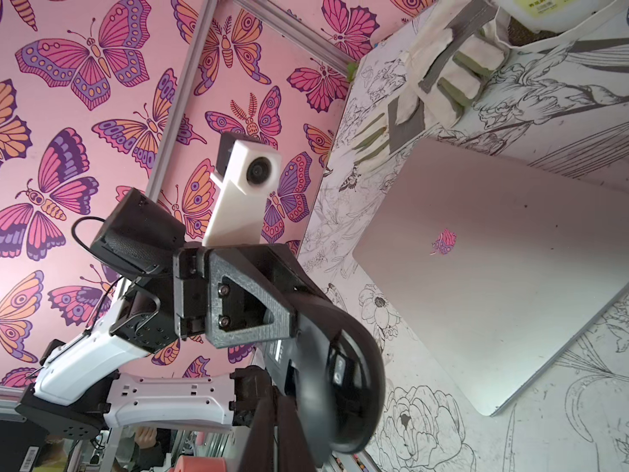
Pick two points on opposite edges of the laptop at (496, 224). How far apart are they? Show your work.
True span ≈ 30.4 cm
Edge pixels: (417, 143), (592, 322)
Span in the image = √((592 − 417)² + (322 − 143)²) = 250 px
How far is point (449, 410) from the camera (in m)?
0.32
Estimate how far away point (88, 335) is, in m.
0.34
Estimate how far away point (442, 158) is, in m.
0.41
